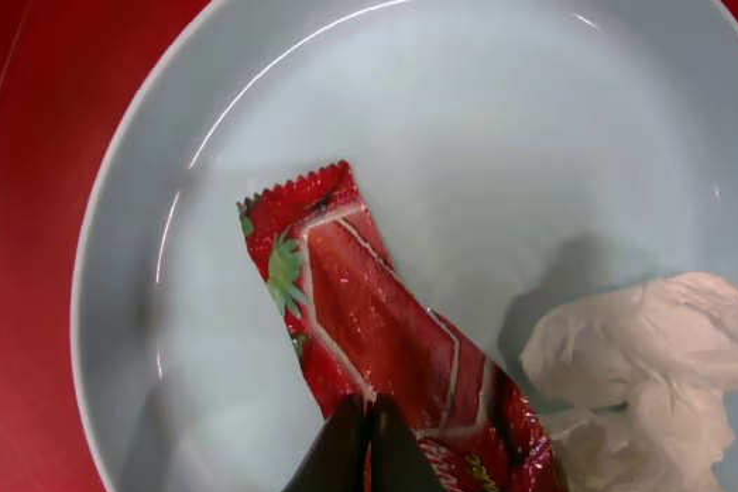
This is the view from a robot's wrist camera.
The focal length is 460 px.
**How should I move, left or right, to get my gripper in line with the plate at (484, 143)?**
right

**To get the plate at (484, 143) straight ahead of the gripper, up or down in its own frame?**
It's up.

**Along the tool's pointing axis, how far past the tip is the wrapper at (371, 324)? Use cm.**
2.1cm.

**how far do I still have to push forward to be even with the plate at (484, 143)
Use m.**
Close to 0.055m.

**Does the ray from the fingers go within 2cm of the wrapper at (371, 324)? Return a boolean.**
true

